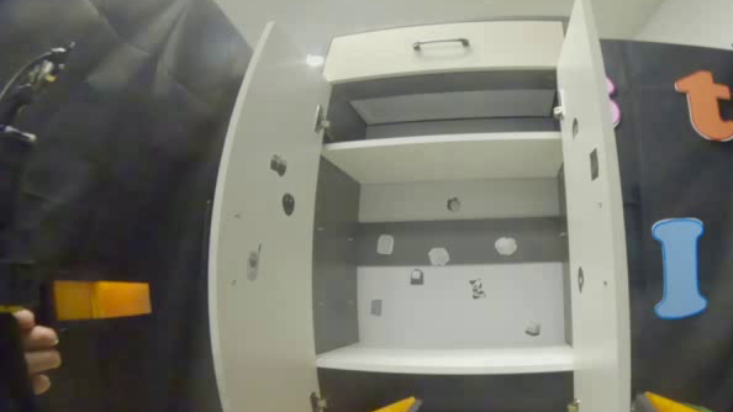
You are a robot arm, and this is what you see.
Q1. Determine whether pixel 658,31 is positioned at a distance of less than 3000 mm from the camera. Format: JSON
A1. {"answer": true}

Q2. Is the distance from the camera to pixel 720,383 greater than the distance to pixel 528,1? Format: JSON
A2. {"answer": false}

Q3. Pixel 395,179 from pixel 528,1, distance? [millimetres] Format: JSON
A3. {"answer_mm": 2003}

Q4. If I'm looking through this camera, how far away is pixel 395,179? [millimetres] Format: JSON
A4. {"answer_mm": 966}

